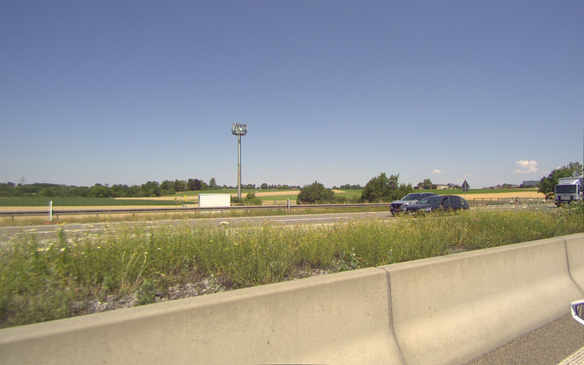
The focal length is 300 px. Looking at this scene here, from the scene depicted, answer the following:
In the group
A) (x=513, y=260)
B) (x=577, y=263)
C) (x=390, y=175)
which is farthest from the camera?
(x=390, y=175)

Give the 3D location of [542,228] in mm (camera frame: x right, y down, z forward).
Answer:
(4523, 763, 5458)

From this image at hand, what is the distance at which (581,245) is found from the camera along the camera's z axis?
180 inches

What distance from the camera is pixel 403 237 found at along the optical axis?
3.51 metres

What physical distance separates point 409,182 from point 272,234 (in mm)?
57462

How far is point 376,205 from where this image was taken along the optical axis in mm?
30894

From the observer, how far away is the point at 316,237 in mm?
3710

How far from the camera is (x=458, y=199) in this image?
7133mm

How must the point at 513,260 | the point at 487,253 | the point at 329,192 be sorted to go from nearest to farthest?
1. the point at 487,253
2. the point at 513,260
3. the point at 329,192

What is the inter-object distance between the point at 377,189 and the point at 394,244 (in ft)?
193

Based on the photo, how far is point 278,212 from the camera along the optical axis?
966 inches

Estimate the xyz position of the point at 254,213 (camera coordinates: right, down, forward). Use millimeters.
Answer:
(-3080, 2178, 23202)

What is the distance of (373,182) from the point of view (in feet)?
199

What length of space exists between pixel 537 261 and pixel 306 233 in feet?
9.63

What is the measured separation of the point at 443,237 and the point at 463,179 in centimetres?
4022

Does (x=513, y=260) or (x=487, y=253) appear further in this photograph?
(x=513, y=260)

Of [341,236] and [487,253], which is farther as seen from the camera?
[341,236]

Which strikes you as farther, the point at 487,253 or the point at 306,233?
the point at 306,233

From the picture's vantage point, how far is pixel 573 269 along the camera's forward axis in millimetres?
4289

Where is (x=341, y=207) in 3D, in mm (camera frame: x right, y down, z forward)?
(4448, 2106, 28297)

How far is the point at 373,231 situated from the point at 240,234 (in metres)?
1.76

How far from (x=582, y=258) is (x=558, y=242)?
865 mm

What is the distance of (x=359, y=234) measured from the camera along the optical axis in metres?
3.86
